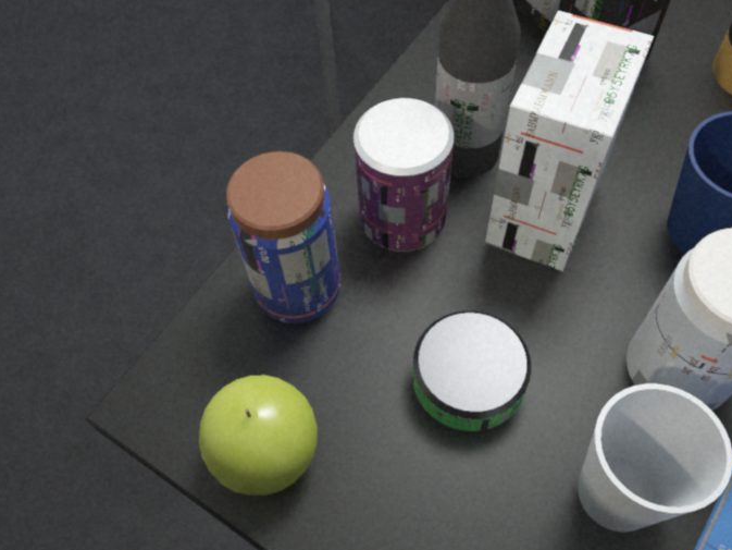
The camera's distance to the can at column 402, row 172 comes out to 541 millimeters.
The 3D distance between the jar at column 712, row 318 and the point at column 587, row 473 comes to 122 millimeters.
Straight-line distance, the can at column 402, row 172 to the box at column 562, row 135: 113 millimeters.
Relative to the camera, the box at column 562, row 135 sits at a depth of 493 millimeters.
The jar at column 712, row 318 appears at a camera distance of 447 millimeters.
The point at column 581, row 319 sits 595 millimeters from the camera.
The actual distance between the point at column 668, row 413 and the point at column 301, row 414 is close to 232 millimeters.
